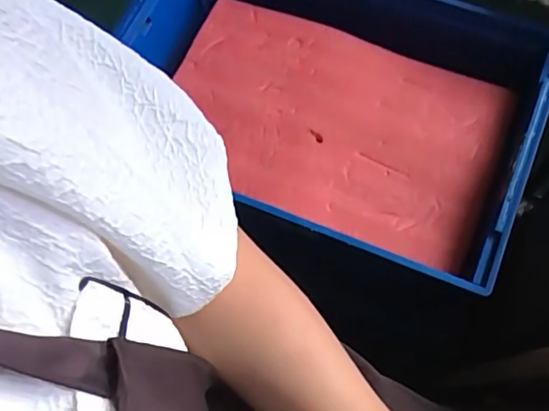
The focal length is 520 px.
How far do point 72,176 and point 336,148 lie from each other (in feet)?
1.644

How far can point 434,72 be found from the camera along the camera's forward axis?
69.6 centimetres

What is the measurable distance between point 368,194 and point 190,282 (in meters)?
0.432

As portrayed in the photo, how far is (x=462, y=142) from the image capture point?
0.642 m

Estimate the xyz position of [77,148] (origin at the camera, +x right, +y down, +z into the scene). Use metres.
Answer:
(-0.064, -0.018, 0.184)

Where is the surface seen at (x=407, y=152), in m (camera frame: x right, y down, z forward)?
(0.172, -0.067, 0.650)

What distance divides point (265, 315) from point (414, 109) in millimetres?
458

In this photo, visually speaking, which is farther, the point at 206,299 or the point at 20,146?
the point at 206,299

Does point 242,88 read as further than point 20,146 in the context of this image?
Yes

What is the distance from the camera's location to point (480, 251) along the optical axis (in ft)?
1.803

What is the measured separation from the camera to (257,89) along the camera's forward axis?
0.721 meters

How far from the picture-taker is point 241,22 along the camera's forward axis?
29.60 inches

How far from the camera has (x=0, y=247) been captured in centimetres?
18.8

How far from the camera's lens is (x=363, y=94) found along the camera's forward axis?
673 millimetres

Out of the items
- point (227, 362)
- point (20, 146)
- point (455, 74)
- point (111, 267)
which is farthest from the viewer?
point (455, 74)

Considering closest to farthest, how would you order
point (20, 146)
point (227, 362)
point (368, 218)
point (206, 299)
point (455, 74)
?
1. point (20, 146)
2. point (206, 299)
3. point (227, 362)
4. point (368, 218)
5. point (455, 74)

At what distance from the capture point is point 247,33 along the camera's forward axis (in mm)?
746

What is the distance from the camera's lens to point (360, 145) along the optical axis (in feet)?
2.144

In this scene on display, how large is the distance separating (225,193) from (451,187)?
0.431 metres

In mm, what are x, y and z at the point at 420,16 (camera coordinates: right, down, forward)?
(193, -244, 671)

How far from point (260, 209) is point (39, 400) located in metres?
0.411

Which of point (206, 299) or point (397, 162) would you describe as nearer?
point (206, 299)

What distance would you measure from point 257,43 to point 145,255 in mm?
573
